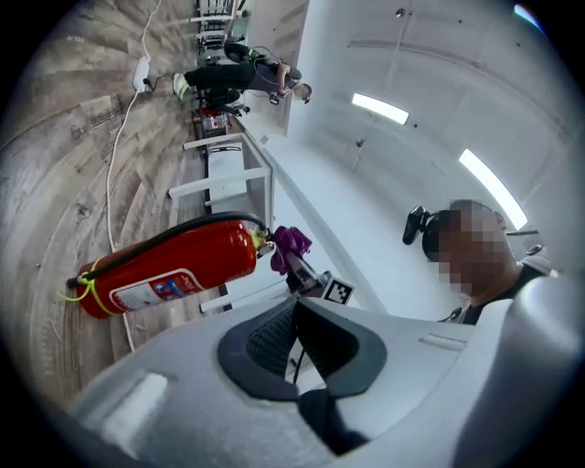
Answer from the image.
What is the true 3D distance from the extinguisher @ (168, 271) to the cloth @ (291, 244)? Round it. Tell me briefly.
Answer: Approximately 26cm.
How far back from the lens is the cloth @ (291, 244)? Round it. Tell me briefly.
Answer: Approximately 35cm.
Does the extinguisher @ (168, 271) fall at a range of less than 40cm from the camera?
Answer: yep
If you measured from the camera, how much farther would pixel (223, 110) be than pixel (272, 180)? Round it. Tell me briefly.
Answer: Something like 132cm.
